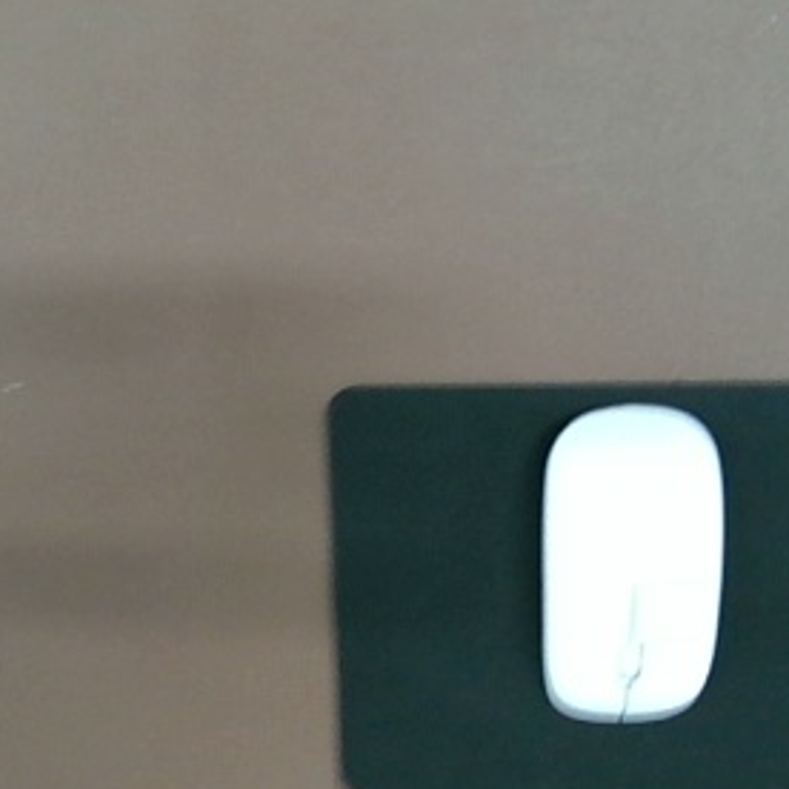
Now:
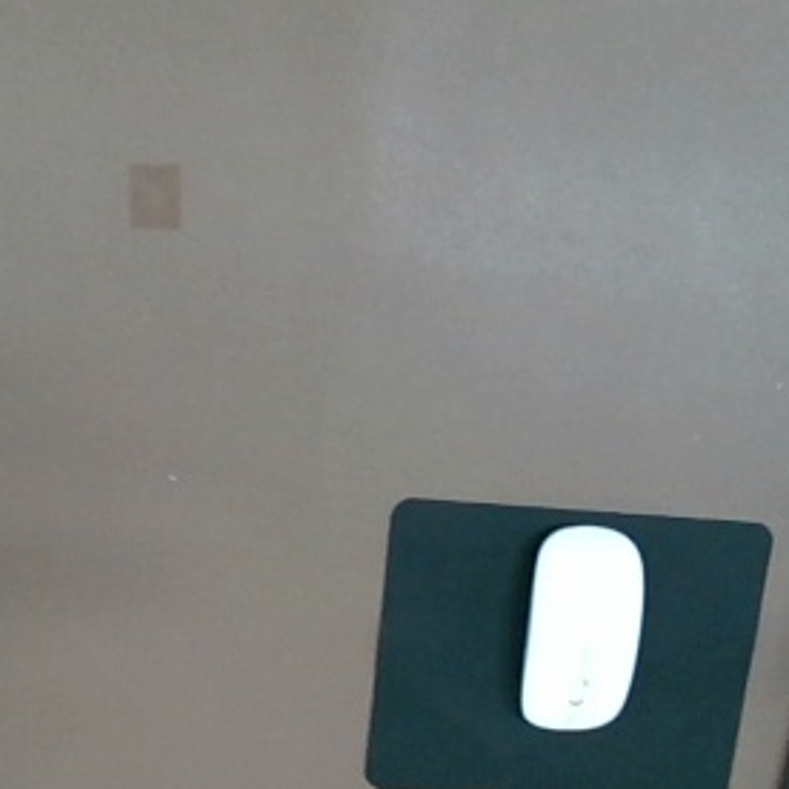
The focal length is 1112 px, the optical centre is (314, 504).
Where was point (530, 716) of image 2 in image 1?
[563, 696]
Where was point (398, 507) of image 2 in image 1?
[336, 401]
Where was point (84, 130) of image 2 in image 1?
out of view
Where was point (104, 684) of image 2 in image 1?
out of view
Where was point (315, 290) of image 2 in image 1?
[160, 86]
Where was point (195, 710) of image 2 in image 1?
[97, 701]
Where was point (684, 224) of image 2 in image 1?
out of view
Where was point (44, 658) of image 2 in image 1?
out of view
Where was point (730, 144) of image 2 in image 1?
out of view
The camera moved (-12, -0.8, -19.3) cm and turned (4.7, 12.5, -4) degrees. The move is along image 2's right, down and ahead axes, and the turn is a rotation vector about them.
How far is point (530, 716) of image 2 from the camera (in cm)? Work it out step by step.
In image 1: (563, 696)
Lens distortion: small
With the camera's turn undone = (563, 696) rotated by (-4.7, -12.5, 4) degrees = (302, 795)
Disparity in x = 302 − 530 = -228 px
Pixels from centre = 302 − 314 = -12 px
Depth = (focal length × move right − pixels from centre × move ahead) / disparity = (1112 × (-12) − (-12) × (-19.3)) / (-228) = (-13344 − 231.6) / (-228) = -13575.6 / (-228) = 59.5 cm
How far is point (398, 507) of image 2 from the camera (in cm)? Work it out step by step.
In image 1: (336, 401)
Lens distortion: small
With the camera's turn undone = (336, 401) rotated by (-4.7, -12.5, 4) degrees = (95, 485)
Disparity in x = 95 − 398 = -303 px
Pixels from centre = 95 − 314 = -219 px
Depth = (focal length × move right − pixels from centre × move ahead) / disparity = (1112 × (-12) − (-219) × (-19.3)) / (-303) = (-13344 − 4226.7) / (-303) = -17570.7 / (-303) = 58.0 cm
